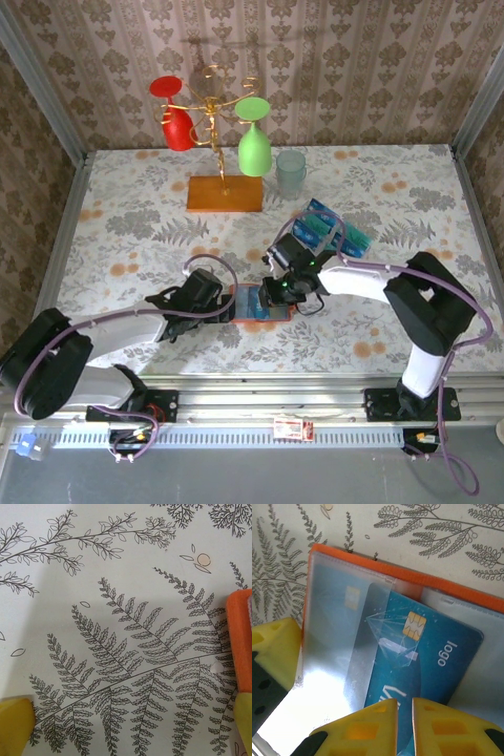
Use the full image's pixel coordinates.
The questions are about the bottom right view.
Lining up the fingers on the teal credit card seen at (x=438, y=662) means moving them two centimetres right and two centimetres up.
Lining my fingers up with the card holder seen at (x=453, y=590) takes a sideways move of two centimetres right.
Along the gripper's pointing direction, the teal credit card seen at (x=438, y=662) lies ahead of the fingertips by one centimetre.
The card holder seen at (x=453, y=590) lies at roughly nine centimetres from the camera.
